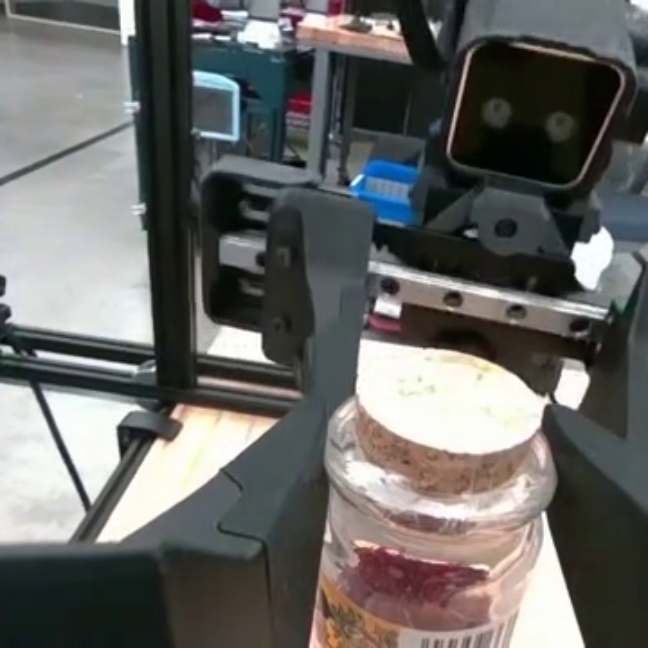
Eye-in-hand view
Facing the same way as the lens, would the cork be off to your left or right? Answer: right
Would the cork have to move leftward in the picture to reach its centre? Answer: yes
